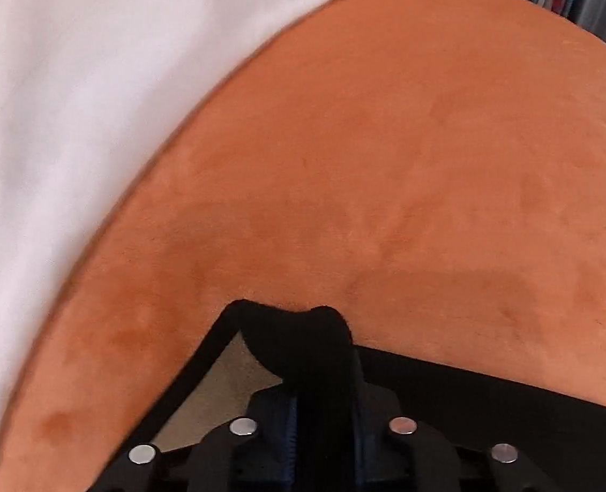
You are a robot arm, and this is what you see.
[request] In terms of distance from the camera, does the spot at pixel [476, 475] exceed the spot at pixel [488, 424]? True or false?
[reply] false
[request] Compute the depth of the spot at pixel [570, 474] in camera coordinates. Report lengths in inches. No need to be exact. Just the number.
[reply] 3
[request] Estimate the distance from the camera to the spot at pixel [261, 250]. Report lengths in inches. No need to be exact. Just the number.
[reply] 6
